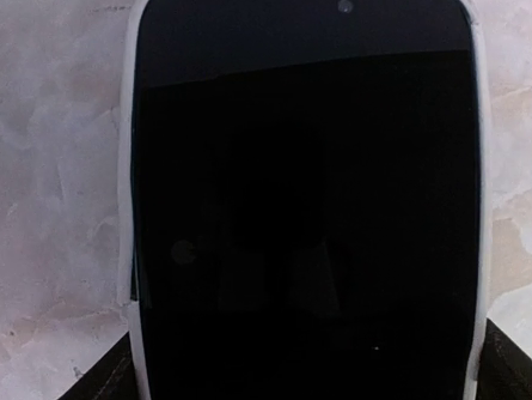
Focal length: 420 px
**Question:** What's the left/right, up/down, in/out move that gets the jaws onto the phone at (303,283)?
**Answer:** Left: 1 mm; up: 27 mm; back: 4 mm

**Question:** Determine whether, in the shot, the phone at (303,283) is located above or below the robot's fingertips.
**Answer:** Above

